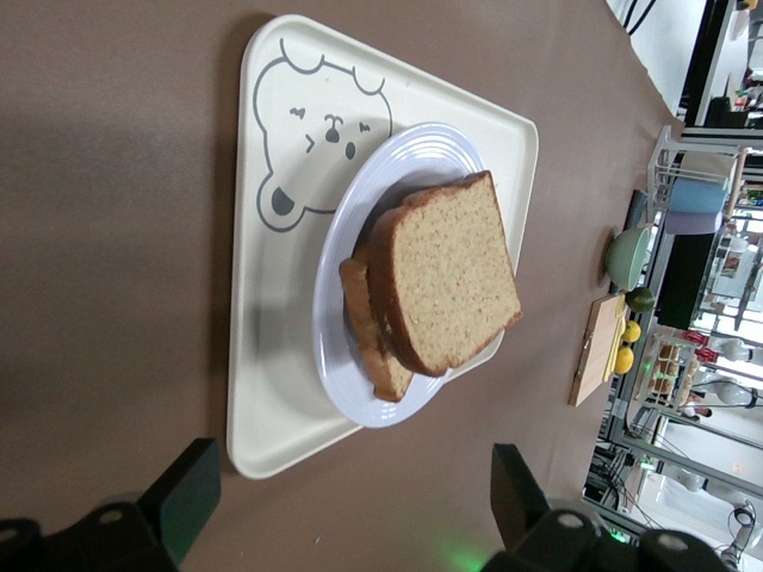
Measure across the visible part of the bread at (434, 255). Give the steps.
Actual size ≈ 11.1 cm
Endpoints: (420, 192), (460, 364)
Size in the image = √((460 - 420)² + (364 - 192)²) = 177 px
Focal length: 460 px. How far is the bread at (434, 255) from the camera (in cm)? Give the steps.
Depth = focal length × actual size / size in the image = 460 × 11.1 / 177 = 28.8 cm
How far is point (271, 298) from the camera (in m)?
0.27
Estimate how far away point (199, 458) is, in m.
0.14
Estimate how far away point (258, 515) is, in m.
0.31
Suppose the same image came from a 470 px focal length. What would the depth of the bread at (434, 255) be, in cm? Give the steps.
Depth = focal length × actual size / size in the image = 470 × 11.1 / 177 = 29.5 cm
